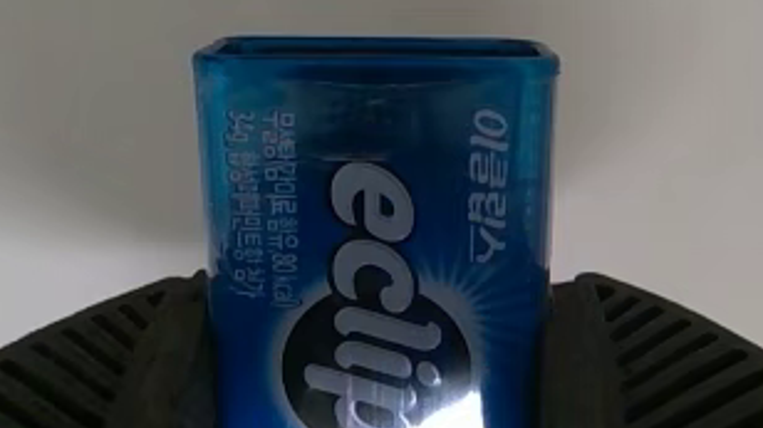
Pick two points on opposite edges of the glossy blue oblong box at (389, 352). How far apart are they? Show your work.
True span ≈ 3.5 cm
Opposite edges: (219, 352), (538, 352)
Span in the image = 538 - 219 = 319 px
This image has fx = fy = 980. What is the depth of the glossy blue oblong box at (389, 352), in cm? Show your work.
Depth = focal length × true span / span in the image = 980 × 3.5 / 319 = 10.8 cm
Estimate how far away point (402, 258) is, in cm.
10.4
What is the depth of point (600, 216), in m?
0.167
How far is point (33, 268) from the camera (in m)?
0.153
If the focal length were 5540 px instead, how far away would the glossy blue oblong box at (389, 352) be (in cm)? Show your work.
Depth = focal length × true span / span in the image = 5540 × 3.5 / 319 = 60.8 cm
